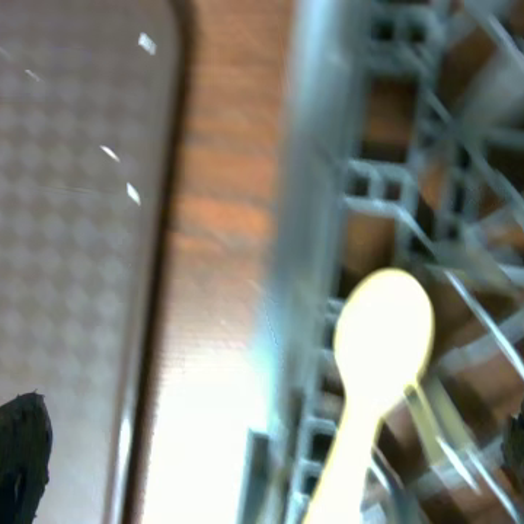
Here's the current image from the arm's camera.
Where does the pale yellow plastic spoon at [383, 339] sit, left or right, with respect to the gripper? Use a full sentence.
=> The pale yellow plastic spoon at [383, 339] is positioned to the gripper's right.
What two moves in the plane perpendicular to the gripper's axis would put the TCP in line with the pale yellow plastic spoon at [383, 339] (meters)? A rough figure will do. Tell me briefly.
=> Go 0.04 meters to the right and 0.03 meters down.
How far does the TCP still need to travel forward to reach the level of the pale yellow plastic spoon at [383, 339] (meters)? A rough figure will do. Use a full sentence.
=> The forward offset of the pale yellow plastic spoon at [383, 339] from the gripper's fingertips along the approach axis is 0.08 meters.
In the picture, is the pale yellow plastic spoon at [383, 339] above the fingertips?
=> Yes.
